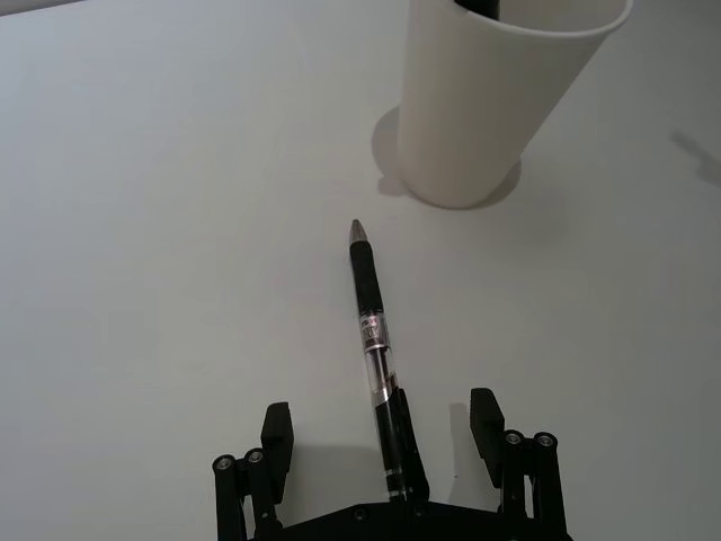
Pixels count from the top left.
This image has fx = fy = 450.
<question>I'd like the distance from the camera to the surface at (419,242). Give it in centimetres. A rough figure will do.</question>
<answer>23 centimetres</answer>
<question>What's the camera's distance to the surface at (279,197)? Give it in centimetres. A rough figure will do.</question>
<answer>24 centimetres</answer>
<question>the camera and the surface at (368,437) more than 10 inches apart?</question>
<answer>no</answer>
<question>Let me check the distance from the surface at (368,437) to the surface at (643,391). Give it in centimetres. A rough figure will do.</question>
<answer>13 centimetres</answer>
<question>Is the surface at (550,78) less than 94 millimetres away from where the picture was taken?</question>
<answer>no</answer>
